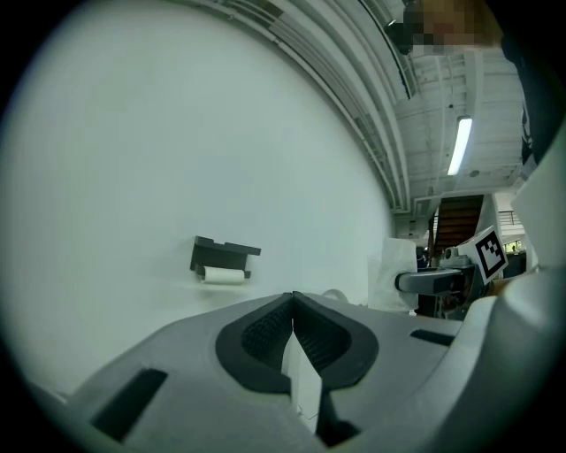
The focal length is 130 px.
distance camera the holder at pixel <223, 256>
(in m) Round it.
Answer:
roughly 0.41 metres
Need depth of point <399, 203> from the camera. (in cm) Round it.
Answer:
roughly 292 centimetres
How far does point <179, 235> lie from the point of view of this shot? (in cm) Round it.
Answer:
roughly 32 centimetres
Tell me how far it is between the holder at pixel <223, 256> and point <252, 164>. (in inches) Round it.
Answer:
roughly 14 inches
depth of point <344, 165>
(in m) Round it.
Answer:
roughly 1.09 metres
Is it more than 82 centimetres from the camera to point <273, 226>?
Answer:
no
